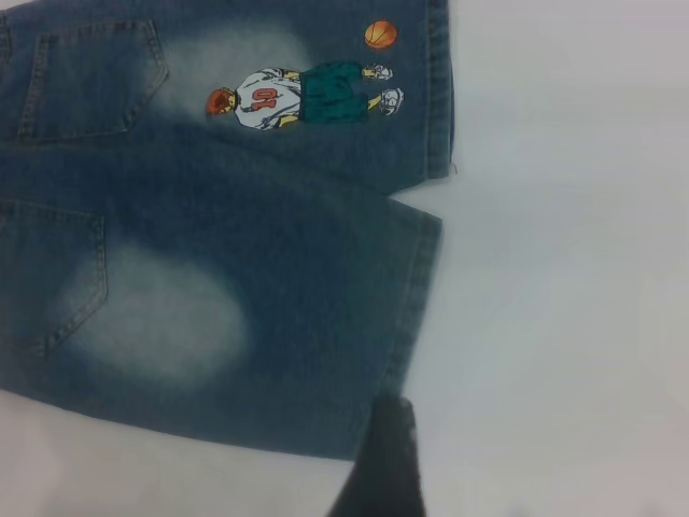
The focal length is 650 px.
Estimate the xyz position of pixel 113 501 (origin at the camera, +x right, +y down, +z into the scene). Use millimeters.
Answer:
(-159, 167, 465)

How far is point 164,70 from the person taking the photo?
1.967 ft

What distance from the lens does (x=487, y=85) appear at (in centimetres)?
52.6

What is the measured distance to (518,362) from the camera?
0.444m

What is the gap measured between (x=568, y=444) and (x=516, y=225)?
15.5 centimetres

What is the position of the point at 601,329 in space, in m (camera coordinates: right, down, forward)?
(0.176, 0.043, 0.442)

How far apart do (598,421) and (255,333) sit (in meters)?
0.241

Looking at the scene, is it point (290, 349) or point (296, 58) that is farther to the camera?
point (296, 58)

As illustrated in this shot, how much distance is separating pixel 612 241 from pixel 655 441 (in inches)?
5.34

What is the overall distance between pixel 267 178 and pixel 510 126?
193mm

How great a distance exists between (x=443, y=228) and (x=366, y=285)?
0.072m

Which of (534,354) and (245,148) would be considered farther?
(245,148)

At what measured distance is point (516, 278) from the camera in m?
0.465

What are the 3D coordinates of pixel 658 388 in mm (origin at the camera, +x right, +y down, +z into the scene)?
(204, 79, 422)

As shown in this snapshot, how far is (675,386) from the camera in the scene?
421 millimetres

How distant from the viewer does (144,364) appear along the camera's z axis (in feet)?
1.624

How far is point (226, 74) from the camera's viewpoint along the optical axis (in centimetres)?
58.2

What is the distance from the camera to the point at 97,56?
0.624 m

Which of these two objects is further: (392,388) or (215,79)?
(215,79)

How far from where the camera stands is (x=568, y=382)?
434mm

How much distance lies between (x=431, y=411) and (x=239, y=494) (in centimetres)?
14.2
